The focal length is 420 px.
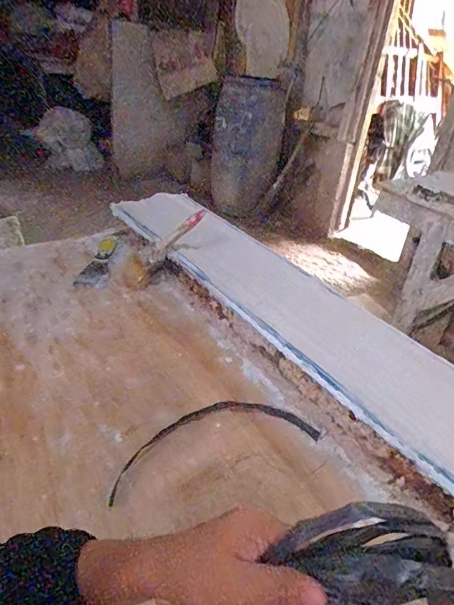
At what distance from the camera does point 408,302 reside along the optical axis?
152.0 centimetres

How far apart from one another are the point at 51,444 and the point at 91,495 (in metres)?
0.09

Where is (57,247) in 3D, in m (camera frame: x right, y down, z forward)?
(-0.361, -0.117, 0.894)

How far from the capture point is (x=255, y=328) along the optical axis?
2.101 feet

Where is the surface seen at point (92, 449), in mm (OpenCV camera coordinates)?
(-157, 171, 490)

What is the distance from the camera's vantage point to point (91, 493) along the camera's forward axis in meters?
0.45

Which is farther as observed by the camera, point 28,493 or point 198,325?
point 198,325

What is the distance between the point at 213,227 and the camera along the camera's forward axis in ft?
2.74

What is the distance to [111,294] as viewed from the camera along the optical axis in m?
0.76

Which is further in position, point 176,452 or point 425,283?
point 425,283

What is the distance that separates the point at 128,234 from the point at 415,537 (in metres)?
0.82

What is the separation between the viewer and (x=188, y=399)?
1.867 ft

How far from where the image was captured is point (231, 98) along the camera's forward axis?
8.696ft

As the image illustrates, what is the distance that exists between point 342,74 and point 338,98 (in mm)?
127

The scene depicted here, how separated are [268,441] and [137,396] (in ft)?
0.60

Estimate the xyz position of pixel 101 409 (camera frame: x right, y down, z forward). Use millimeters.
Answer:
(-162, 138, 542)

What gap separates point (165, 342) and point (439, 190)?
1103 millimetres

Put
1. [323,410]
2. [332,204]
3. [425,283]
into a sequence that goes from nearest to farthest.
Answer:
[323,410] < [425,283] < [332,204]

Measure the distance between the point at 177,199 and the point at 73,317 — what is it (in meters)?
0.47

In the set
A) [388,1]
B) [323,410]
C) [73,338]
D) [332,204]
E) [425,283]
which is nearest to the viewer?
[323,410]

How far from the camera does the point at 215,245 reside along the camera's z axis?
0.84 meters

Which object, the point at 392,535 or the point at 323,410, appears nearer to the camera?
the point at 392,535

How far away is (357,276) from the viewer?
2690mm
